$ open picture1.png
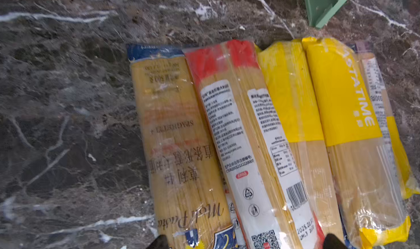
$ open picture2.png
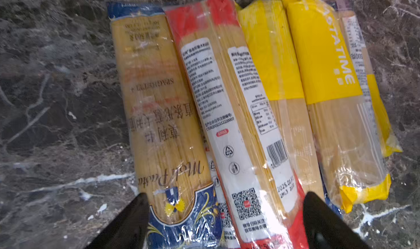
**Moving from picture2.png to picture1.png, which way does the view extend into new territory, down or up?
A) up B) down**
A

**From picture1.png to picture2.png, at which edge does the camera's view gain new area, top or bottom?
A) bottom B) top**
A

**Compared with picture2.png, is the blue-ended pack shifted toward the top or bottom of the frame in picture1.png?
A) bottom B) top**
A

